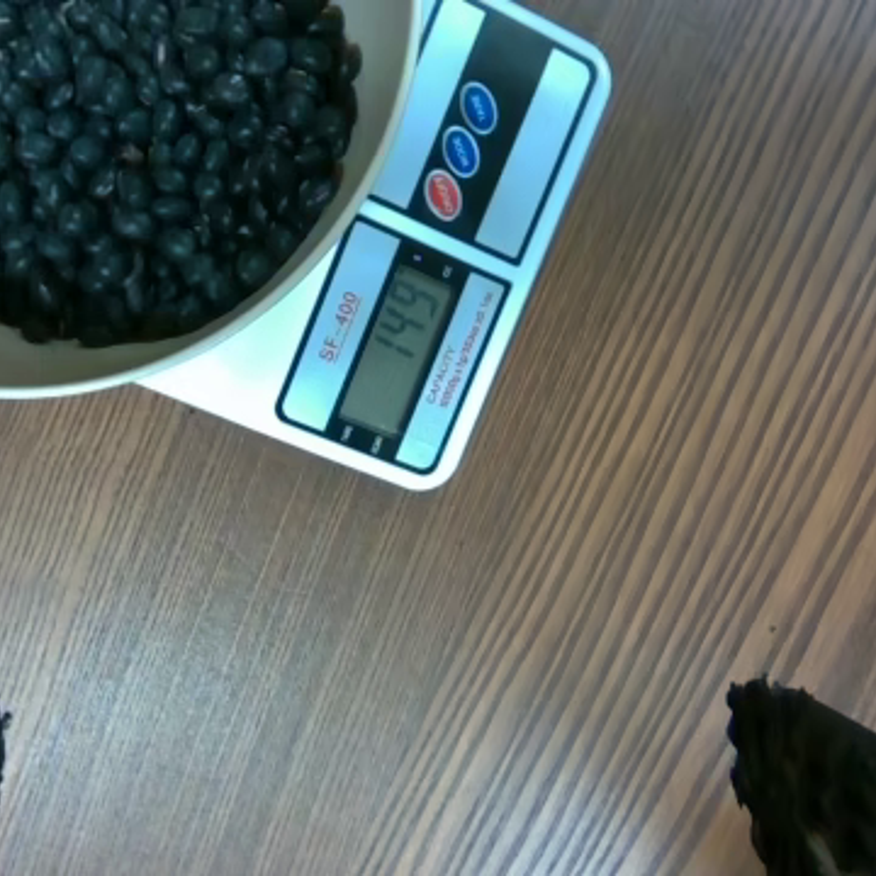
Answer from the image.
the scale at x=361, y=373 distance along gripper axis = 16.5 cm
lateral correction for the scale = left 0.7 cm
